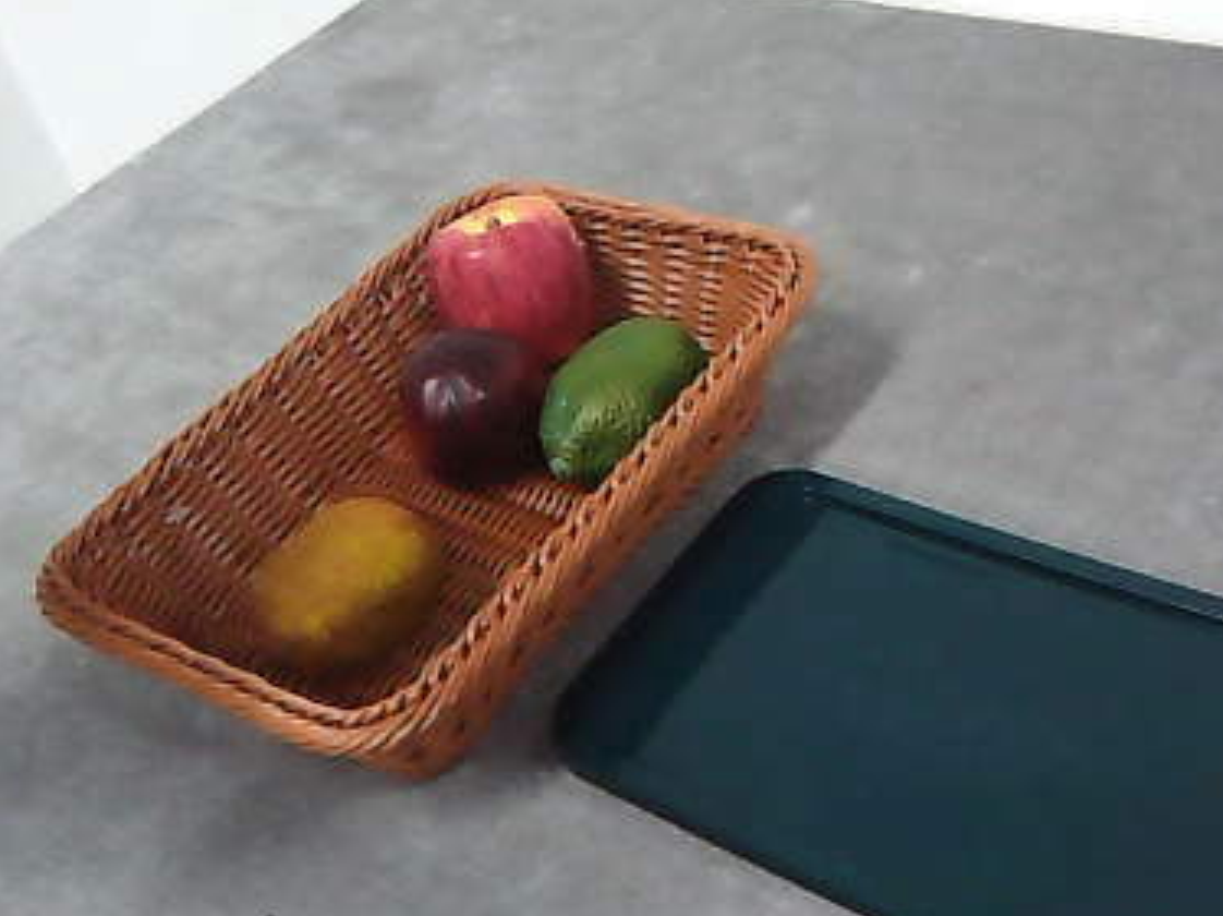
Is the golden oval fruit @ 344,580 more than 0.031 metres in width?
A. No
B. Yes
B
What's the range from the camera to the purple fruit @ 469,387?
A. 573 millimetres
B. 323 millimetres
A
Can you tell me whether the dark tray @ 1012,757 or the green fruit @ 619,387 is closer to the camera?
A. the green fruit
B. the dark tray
B
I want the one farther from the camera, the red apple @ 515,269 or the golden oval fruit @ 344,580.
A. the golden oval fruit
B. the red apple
B
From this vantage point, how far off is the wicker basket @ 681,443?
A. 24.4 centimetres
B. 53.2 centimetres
B
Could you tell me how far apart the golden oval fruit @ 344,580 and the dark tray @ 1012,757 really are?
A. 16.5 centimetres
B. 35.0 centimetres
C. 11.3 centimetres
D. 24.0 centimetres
D
